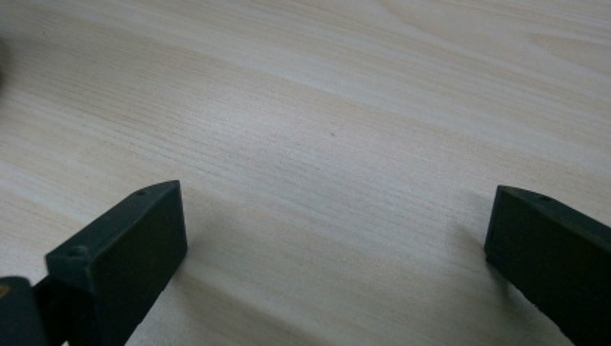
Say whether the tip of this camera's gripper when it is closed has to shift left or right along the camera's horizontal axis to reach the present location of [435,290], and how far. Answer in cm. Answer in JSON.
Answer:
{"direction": "right", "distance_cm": 4.1}

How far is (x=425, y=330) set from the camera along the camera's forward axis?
113 mm

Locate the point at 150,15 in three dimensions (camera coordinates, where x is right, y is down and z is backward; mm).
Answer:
(-96, -98, -194)

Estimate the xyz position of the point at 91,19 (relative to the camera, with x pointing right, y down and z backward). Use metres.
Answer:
(-0.132, -0.095, -0.192)

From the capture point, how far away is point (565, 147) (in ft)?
0.487

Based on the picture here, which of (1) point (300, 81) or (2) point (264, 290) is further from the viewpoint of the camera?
(1) point (300, 81)

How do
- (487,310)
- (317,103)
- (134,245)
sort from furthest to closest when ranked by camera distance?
1. (317,103)
2. (487,310)
3. (134,245)

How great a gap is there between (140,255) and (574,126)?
0.195m

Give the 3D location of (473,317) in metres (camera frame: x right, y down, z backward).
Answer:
(0.062, 0.053, -0.114)

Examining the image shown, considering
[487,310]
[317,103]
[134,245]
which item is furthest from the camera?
[317,103]

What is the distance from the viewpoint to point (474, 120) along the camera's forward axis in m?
0.156

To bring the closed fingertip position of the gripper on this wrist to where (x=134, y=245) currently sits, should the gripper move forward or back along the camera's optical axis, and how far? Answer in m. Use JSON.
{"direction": "back", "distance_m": 0.044}

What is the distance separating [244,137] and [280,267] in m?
0.065

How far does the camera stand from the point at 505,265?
88 mm

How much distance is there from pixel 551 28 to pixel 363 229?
0.177m

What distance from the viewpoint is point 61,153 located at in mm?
148

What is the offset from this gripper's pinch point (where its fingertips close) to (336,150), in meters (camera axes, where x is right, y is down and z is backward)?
(0.006, -0.017, -0.037)

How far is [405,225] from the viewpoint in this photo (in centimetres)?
13.1

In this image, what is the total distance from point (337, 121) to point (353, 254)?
0.216ft

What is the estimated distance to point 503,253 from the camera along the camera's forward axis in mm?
88

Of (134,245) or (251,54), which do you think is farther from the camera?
(251,54)

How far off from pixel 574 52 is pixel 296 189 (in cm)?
18.0

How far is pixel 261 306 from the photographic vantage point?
117mm

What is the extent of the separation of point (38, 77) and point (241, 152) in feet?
0.413

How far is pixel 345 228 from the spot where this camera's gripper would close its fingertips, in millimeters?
27

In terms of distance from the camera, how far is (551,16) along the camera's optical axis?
19.4 centimetres
